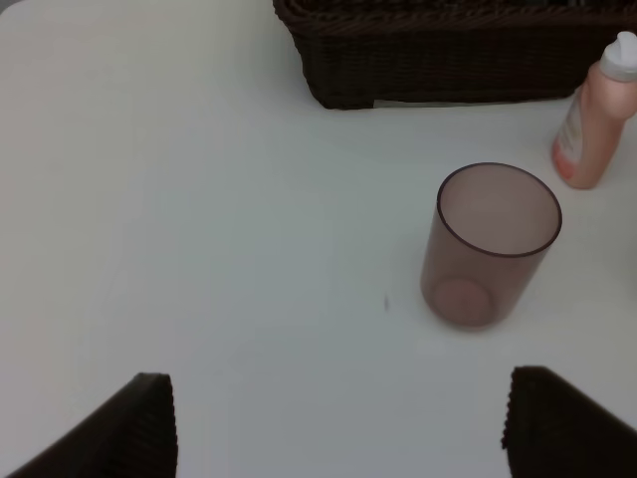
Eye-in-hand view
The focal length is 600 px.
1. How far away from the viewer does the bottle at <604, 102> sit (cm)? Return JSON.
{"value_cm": 41.9}
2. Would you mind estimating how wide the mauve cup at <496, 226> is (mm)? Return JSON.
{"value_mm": 62}
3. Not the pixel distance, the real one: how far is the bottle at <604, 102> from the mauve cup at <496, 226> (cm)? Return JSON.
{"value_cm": 12.9}
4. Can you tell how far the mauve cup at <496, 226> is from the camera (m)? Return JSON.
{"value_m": 0.377}
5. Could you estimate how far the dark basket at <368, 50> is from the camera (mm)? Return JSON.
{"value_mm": 467}
